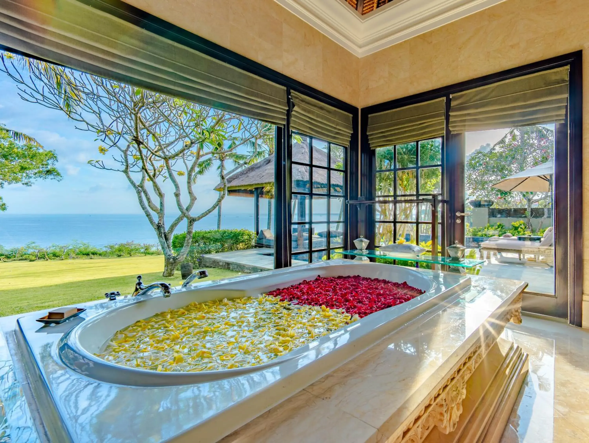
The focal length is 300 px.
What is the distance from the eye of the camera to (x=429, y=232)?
10.9 feet

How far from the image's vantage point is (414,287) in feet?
7.16

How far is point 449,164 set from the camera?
3.13 meters

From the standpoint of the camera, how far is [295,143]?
315cm

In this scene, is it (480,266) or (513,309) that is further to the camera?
(480,266)

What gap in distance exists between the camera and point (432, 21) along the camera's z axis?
10.0ft

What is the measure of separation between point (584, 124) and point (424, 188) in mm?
1358

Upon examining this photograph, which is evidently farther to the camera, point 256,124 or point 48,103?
point 256,124

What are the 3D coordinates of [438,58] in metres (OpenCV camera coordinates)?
(1.51, -1.70, 3.12)

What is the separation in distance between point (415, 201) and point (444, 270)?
0.93 m

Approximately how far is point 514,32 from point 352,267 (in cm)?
257

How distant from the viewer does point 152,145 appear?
495 cm

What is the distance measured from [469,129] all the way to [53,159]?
16.3ft

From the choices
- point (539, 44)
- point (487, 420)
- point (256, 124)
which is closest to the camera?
point (487, 420)

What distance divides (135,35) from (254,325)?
188 centimetres

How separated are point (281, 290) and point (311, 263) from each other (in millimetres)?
587

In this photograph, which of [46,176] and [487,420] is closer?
[487,420]

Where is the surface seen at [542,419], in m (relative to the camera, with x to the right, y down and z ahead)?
(1.16, 0.93, 1.40)

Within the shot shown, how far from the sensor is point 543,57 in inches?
101

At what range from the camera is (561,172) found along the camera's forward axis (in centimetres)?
259

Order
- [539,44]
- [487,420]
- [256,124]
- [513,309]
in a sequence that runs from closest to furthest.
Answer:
[487,420] < [513,309] < [539,44] < [256,124]

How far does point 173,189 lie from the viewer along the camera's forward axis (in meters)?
5.17

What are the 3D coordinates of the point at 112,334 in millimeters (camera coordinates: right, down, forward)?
(-845, 523, 1391)
